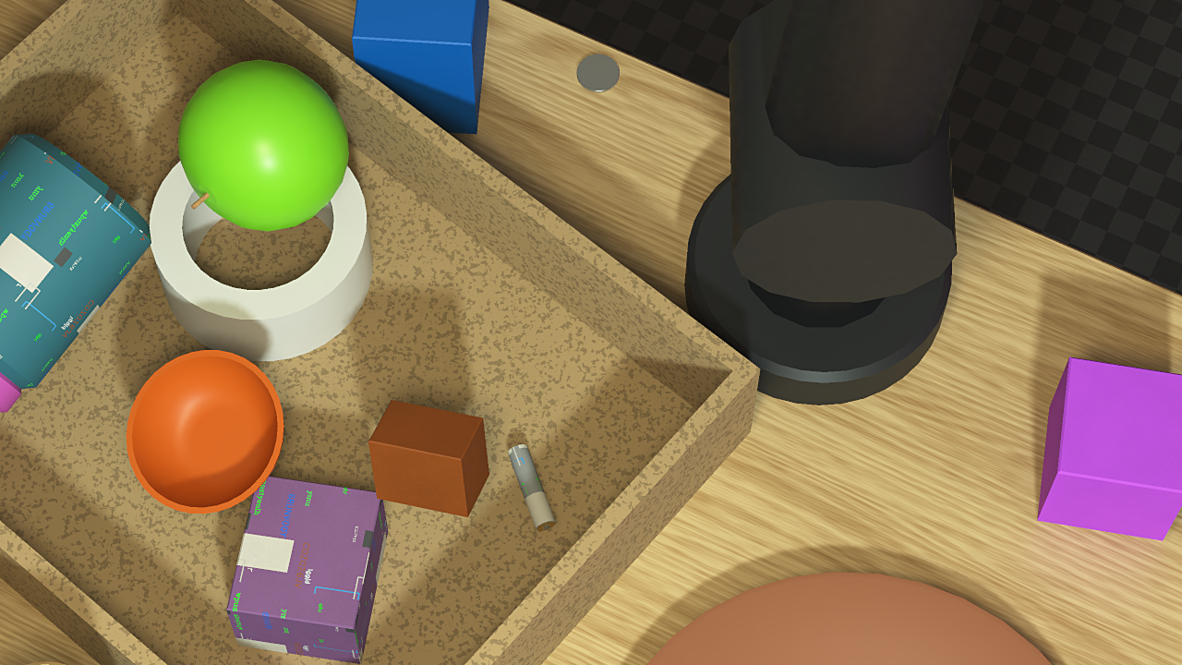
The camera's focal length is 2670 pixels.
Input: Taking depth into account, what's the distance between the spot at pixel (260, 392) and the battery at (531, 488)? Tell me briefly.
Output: About 0.14 m, straight-line.
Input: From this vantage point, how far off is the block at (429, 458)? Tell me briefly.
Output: It's 1.24 m away.
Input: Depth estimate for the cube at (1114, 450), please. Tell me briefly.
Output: Depth: 1.27 m.
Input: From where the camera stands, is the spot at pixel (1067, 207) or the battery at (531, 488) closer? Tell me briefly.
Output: The nearer one is the battery at (531, 488).
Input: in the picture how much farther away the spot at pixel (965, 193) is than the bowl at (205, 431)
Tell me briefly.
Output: Around 1.13 m deeper.
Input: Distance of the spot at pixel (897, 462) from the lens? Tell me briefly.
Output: Around 1.34 m.
